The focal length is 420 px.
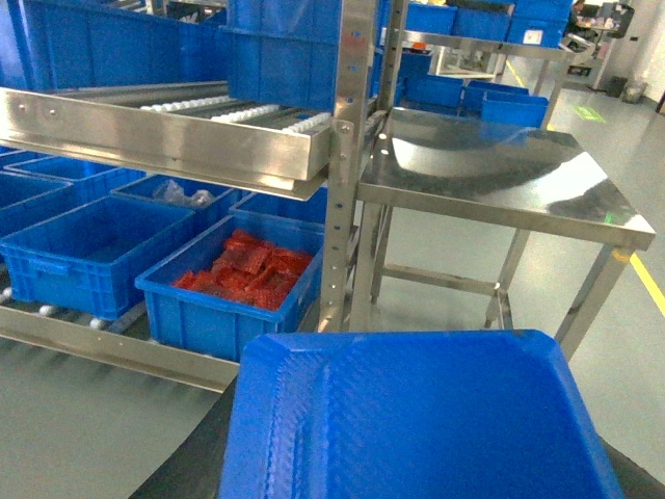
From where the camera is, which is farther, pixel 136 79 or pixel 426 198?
pixel 136 79

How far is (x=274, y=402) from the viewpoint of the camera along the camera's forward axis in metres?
0.08

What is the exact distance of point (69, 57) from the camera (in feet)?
2.52

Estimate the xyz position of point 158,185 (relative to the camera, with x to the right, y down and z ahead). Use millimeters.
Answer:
(-707, -289, 1621)

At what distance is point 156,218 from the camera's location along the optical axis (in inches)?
53.93

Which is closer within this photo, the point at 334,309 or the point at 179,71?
the point at 334,309

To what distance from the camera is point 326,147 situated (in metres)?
0.72

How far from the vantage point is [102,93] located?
2.636 feet

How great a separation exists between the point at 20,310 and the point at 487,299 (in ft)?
5.39

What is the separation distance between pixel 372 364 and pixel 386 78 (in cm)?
130.7

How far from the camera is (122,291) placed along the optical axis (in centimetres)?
103.3

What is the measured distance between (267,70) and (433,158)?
1.561 ft

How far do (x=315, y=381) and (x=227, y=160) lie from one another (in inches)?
24.62

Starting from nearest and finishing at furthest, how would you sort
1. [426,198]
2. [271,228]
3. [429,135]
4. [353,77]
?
[353,77], [426,198], [429,135], [271,228]

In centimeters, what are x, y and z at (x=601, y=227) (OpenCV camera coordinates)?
(47.3, -6.0, 76.0)

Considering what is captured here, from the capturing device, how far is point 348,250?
2.841 ft

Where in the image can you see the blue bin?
(78, 251)

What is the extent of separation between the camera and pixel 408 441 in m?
0.07

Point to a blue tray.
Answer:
(416, 417)
